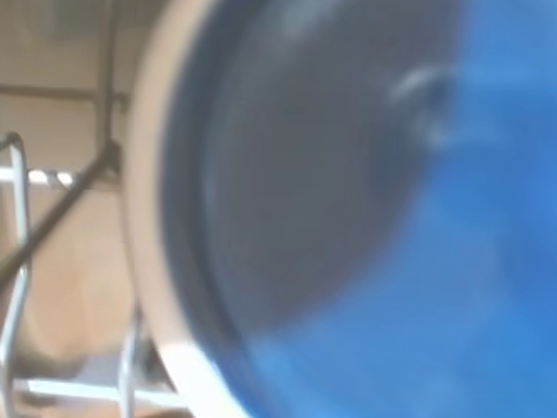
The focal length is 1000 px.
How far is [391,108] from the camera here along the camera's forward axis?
133mm

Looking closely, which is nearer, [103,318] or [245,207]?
[245,207]

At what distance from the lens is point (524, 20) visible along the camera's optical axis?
0.126 metres

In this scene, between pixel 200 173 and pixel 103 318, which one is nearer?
pixel 200 173

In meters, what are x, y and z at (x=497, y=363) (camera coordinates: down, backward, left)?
(0.019, -0.127, -0.027)

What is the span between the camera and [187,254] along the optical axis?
0.428 ft

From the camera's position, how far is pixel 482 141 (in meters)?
0.131

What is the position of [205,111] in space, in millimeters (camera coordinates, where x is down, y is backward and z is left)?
(-13, -132, 10)

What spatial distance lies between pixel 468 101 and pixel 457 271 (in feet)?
0.072

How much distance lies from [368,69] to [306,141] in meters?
0.012

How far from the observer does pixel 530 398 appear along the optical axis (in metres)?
0.125

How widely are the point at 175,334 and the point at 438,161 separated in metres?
0.041

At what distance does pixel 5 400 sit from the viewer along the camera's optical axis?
271mm

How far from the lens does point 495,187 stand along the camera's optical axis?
13.0 cm

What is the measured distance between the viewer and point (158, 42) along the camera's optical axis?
0.425 ft

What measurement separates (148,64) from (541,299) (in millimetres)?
58

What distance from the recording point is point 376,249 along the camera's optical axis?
0.134 metres

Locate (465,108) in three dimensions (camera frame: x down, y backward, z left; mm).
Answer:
(-13, -131, -24)

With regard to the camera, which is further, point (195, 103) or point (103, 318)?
point (103, 318)
